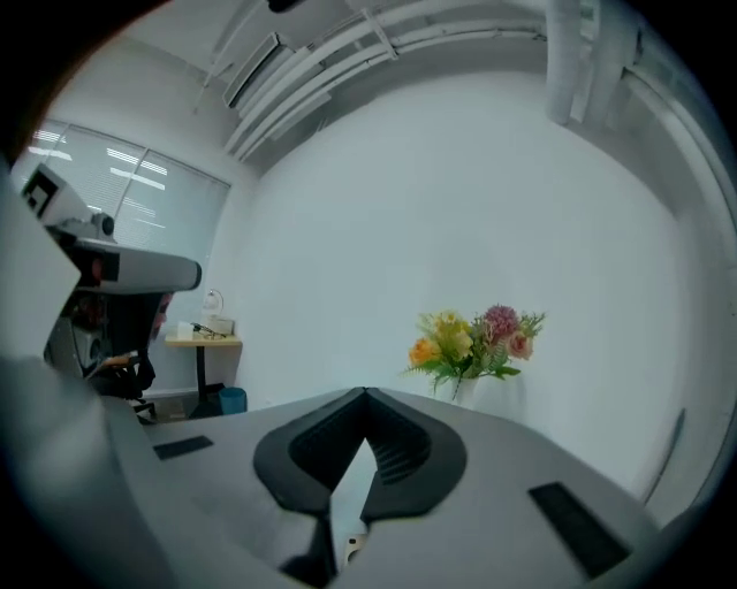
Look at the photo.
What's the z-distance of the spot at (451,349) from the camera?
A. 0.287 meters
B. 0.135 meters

A

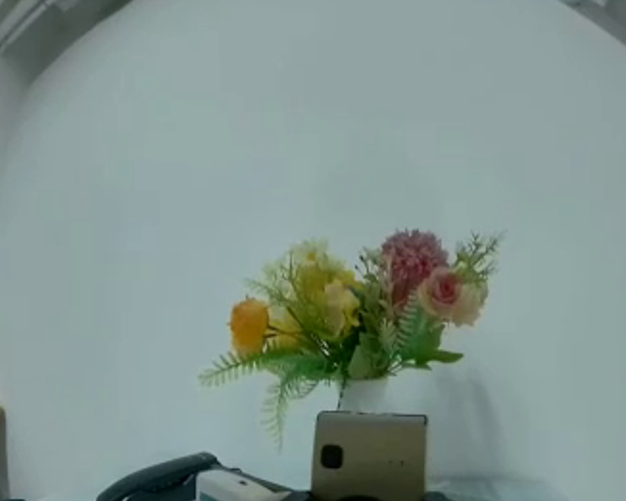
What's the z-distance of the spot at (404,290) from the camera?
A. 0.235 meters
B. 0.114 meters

A

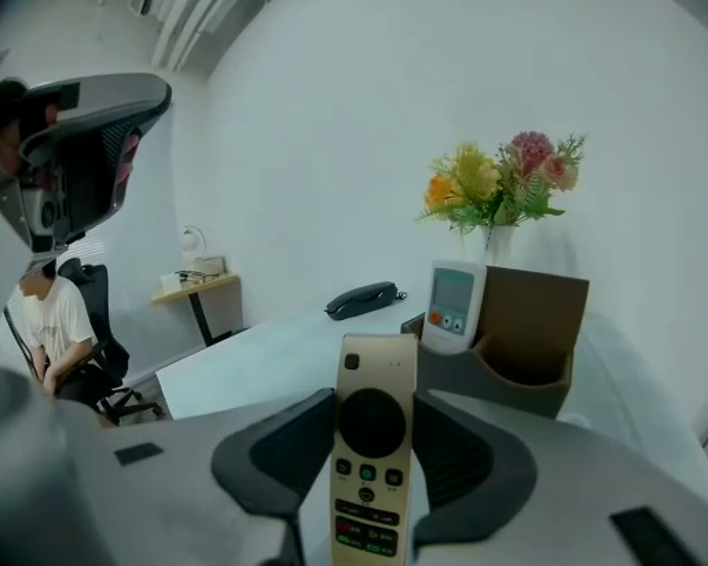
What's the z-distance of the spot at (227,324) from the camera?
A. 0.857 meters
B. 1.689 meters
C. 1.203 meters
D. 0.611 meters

B

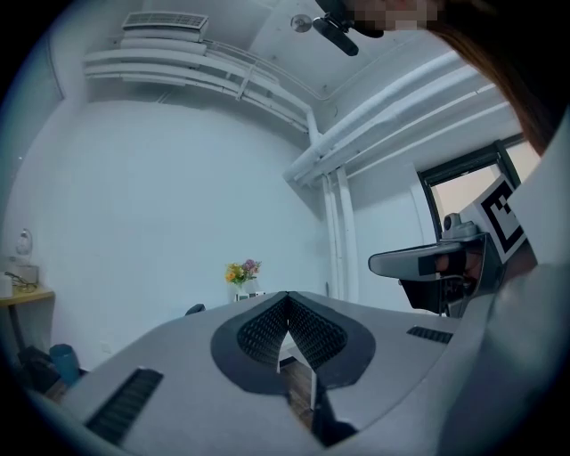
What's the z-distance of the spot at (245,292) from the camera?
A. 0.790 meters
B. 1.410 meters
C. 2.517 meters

A

